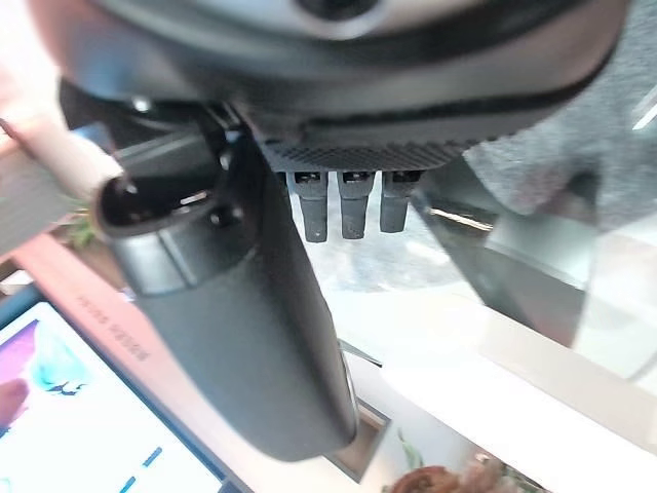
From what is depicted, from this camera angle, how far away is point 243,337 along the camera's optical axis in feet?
0.226

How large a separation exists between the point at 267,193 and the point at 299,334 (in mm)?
35

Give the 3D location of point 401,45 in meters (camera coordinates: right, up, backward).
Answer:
(0.010, 0.029, -0.043)

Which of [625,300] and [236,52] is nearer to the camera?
[236,52]

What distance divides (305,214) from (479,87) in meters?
0.128

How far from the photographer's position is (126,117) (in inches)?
2.03

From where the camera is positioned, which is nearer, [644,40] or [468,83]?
[468,83]

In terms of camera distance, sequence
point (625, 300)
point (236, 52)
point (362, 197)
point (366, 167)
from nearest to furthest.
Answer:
point (236, 52), point (366, 167), point (362, 197), point (625, 300)

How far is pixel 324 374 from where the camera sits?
9.1 cm

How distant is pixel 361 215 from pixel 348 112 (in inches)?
5.15

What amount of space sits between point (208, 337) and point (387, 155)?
5.9 centimetres

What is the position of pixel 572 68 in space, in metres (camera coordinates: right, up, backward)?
(0.038, 0.028, -0.047)

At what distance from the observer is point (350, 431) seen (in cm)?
12.2

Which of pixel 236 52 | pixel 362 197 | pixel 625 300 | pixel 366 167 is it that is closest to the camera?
pixel 236 52

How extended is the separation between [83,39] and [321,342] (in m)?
0.077

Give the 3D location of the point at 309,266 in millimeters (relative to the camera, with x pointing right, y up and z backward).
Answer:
(-5, -3, -85)

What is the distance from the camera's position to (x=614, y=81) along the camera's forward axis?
18.7cm

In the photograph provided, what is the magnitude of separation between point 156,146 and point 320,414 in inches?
3.50

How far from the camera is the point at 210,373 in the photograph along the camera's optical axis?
0.253 feet

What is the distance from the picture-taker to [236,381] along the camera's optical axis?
0.263 ft

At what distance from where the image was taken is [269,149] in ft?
0.222

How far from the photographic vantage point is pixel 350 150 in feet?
0.235

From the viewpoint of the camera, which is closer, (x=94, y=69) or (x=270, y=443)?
(x=94, y=69)
